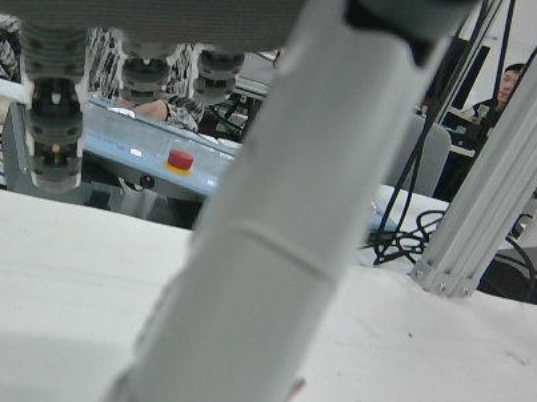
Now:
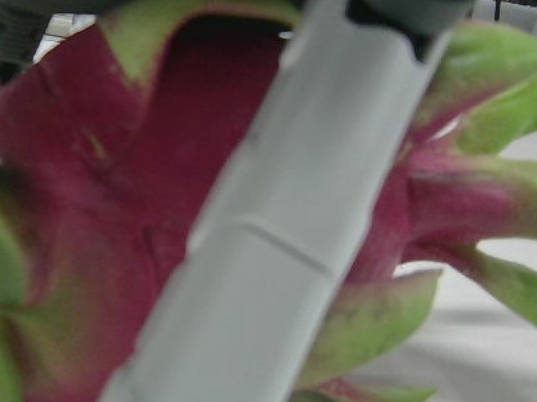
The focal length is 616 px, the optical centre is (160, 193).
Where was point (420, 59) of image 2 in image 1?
on the gripper
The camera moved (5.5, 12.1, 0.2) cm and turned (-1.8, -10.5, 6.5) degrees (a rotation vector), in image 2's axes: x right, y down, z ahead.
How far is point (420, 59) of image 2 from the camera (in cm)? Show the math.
In image 1: it moves with the camera, so can't triangulate
Depth ≈ 7.2 cm
